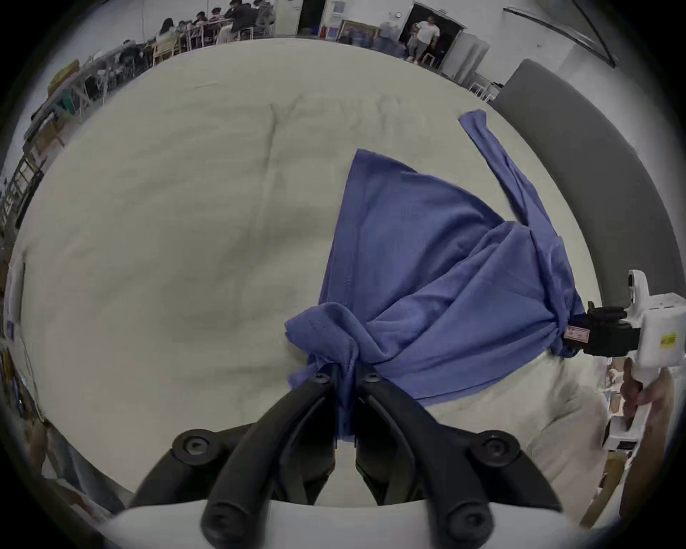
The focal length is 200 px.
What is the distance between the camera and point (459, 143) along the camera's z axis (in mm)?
274

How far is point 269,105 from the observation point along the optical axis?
0.651 ft

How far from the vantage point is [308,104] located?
0.214 metres

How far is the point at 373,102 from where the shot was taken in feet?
0.836

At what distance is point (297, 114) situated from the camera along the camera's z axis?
0.200 m

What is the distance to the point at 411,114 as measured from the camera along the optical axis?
269 millimetres
